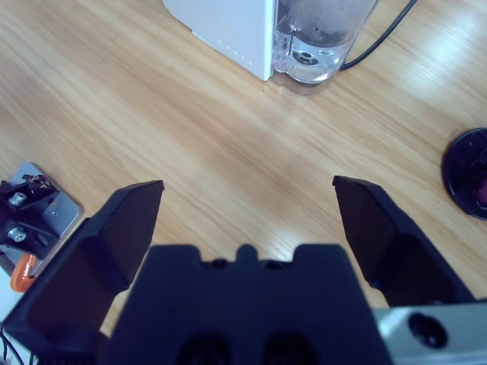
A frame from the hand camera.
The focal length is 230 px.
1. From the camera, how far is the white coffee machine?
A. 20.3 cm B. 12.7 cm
A.
